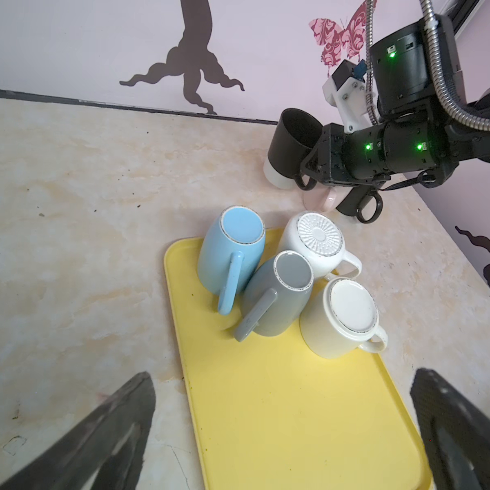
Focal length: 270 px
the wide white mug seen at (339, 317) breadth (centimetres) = 10.6
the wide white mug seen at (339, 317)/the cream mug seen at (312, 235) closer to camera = wide white mug
